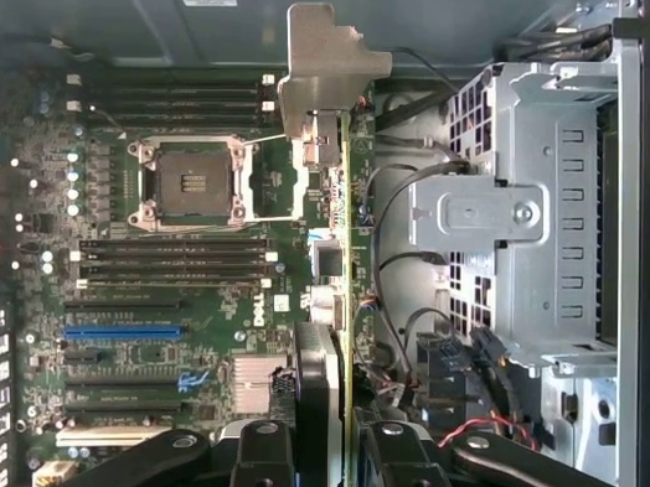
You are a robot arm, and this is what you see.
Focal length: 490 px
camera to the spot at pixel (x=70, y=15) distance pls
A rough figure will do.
287 mm
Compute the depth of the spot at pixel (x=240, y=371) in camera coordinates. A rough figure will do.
380 mm
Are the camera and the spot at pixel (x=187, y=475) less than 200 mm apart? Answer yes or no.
yes
